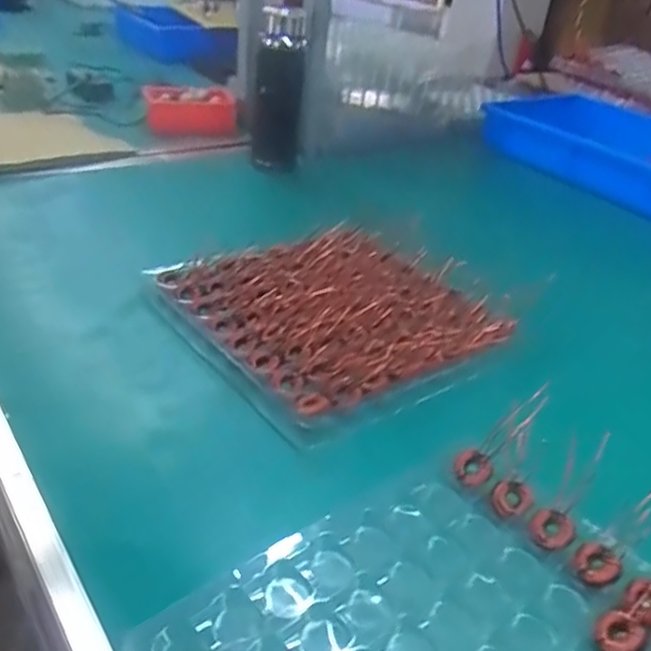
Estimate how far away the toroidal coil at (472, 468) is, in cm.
47.9
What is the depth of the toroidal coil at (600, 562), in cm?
41.7
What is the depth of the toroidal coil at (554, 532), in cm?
43.7
